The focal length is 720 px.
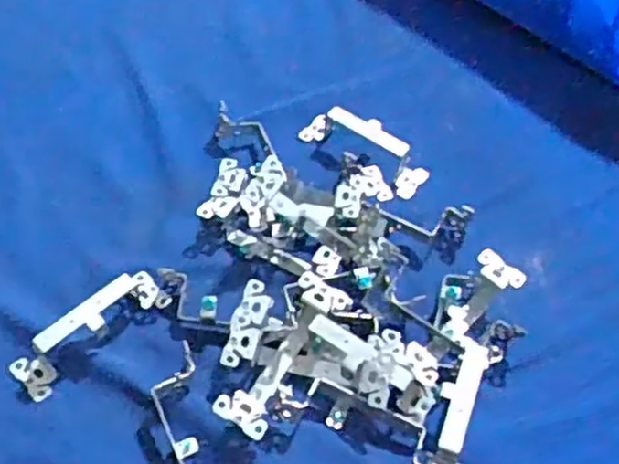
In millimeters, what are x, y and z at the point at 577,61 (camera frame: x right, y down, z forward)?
(239, -152, 641)

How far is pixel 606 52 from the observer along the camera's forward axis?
0.62 m

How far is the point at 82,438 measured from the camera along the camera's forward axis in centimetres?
43.1

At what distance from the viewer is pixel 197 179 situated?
0.55m

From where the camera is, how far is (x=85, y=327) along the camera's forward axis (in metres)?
0.44

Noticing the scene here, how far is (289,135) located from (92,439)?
0.28 m

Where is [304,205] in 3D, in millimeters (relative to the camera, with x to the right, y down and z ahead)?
(-3, -19, 530)

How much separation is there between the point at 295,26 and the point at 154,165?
8.31 inches

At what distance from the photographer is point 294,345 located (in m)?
0.47

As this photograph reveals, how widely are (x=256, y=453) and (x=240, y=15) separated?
41.4cm

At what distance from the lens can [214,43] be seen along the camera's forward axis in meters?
0.64

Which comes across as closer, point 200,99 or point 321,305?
point 321,305

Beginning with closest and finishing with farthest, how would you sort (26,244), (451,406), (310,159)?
(451,406) → (26,244) → (310,159)

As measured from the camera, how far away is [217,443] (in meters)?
0.43

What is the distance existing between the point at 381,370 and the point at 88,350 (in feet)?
0.61

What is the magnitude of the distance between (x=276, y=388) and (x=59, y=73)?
0.36 meters

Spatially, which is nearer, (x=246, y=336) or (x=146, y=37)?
(x=246, y=336)

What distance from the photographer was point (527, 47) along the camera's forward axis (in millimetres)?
666

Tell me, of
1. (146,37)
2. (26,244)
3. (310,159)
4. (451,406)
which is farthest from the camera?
(146,37)

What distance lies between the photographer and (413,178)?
557 mm

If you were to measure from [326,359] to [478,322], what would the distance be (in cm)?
10.7

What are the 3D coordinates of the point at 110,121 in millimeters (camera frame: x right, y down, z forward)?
(-163, -91, 585)

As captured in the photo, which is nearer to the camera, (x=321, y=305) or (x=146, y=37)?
(x=321, y=305)
